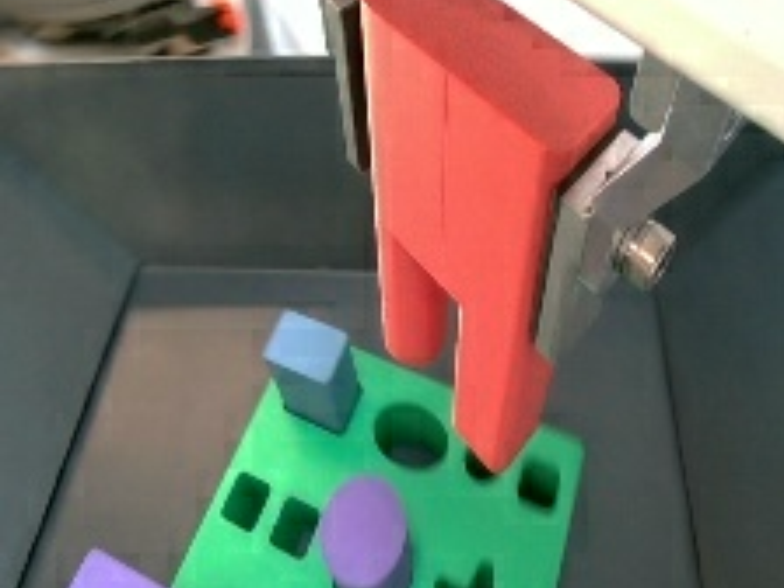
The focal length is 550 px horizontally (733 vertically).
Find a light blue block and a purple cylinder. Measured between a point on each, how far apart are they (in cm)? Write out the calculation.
Light blue block: pixel (309, 365), depth ≈ 35.8 cm
Purple cylinder: pixel (369, 540), depth ≈ 30.6 cm
Gap across the image ≈ 8.4 cm
Depth gap = 35.8 - 30.6 = 5.2 cm
Distance = sqrt(gap across the image^2 + depth gap^2) = sqrt(8.4^2 + 5.2^2) = 9.9 cm
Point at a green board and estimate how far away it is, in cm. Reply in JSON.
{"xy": [533, 554], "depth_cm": 34.8}
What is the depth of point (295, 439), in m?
0.391
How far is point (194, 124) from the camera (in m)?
0.447
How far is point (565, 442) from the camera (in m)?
0.382
